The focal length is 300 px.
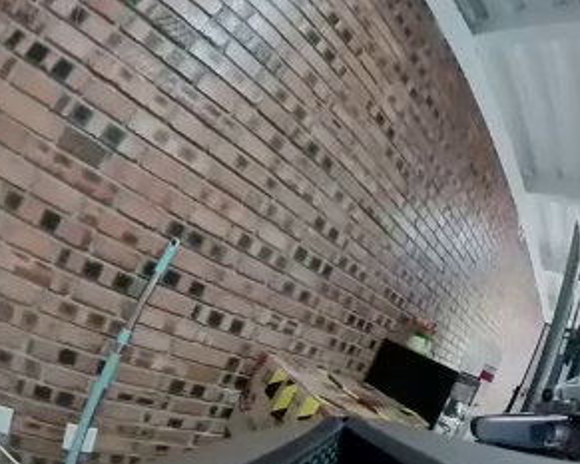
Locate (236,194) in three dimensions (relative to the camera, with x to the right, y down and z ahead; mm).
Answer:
(-153, -108, 868)

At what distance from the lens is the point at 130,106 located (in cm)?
69.3

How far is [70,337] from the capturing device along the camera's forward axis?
0.67 meters

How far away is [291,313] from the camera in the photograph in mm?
1023

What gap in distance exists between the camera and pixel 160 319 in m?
0.79

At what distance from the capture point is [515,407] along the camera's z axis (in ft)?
5.57

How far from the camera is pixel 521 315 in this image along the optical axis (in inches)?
110.14

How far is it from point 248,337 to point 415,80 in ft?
4.13

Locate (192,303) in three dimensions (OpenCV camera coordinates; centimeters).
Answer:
(-28.0, 19.8, 83.5)

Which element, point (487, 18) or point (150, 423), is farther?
point (487, 18)

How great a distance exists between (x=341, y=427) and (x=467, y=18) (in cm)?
214.9

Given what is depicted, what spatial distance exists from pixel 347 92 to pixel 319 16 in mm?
276

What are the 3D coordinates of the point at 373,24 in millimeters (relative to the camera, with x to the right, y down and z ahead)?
(295, -818, 1041)

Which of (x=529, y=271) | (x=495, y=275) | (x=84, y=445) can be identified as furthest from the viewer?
(x=529, y=271)

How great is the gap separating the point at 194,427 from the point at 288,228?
727 mm

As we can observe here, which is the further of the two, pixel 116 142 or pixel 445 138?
pixel 445 138

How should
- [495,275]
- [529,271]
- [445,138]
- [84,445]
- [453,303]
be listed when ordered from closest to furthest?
[84,445]
[445,138]
[453,303]
[495,275]
[529,271]

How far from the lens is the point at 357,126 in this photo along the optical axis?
106.8cm

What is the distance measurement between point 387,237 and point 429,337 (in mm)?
602

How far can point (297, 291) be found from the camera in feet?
3.37

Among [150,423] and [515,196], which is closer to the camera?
[150,423]

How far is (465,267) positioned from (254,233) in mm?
1478

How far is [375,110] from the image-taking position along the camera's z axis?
1.11 meters
